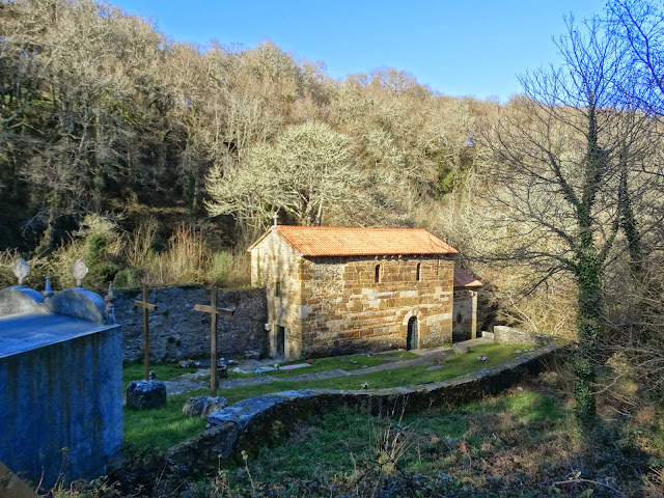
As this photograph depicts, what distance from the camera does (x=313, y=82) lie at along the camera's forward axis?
1567 inches

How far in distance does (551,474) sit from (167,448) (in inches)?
204

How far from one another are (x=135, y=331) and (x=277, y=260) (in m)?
5.79

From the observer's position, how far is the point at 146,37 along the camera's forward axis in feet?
95.0

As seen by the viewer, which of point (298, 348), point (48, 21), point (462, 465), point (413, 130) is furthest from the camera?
point (413, 130)

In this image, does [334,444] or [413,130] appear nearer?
[334,444]

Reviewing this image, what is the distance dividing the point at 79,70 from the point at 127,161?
15.6ft

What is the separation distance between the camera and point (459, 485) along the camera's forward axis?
17.2 ft

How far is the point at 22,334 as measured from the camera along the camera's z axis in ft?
17.3

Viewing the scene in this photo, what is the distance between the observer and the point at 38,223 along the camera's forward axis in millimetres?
18906

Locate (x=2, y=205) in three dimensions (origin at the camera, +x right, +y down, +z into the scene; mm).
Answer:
(-13735, -1795, 19078)

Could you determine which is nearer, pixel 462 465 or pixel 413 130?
pixel 462 465

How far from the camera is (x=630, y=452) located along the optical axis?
26.7ft

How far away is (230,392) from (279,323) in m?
7.06

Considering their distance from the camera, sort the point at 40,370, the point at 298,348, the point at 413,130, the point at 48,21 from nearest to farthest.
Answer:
the point at 40,370 < the point at 298,348 < the point at 48,21 < the point at 413,130

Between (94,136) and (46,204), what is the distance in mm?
4271

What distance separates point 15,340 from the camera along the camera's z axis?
496 centimetres

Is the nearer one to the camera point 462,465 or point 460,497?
point 460,497

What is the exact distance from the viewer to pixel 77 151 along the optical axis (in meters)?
20.3

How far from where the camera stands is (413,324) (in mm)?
20719

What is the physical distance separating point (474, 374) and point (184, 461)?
8.76m

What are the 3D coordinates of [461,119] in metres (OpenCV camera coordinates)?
(10.42, -10.42, 36.91)

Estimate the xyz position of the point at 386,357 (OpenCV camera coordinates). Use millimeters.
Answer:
(2186, 4350, 18359)
